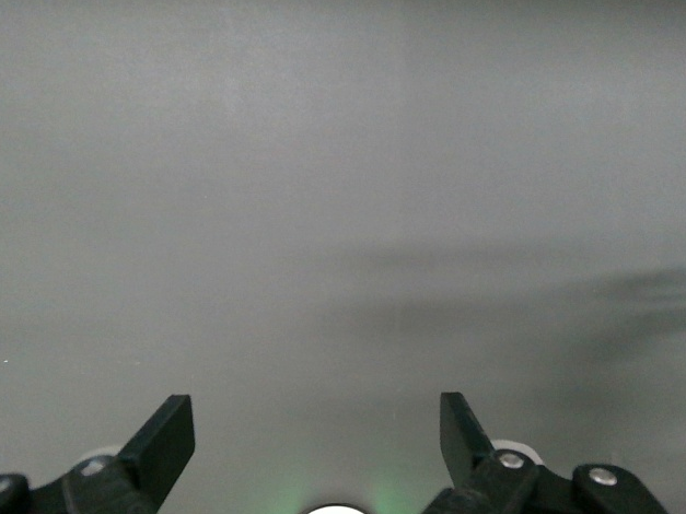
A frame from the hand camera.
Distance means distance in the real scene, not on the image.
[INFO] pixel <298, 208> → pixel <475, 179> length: 9.3 inches
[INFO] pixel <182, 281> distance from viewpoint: 23.0 inches
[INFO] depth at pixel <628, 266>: 23.2 inches
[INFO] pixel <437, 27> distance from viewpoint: 20.1 inches
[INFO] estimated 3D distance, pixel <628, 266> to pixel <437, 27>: 16.4 inches
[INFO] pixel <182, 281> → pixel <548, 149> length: 20.5 inches
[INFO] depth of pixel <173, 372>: 24.3 inches
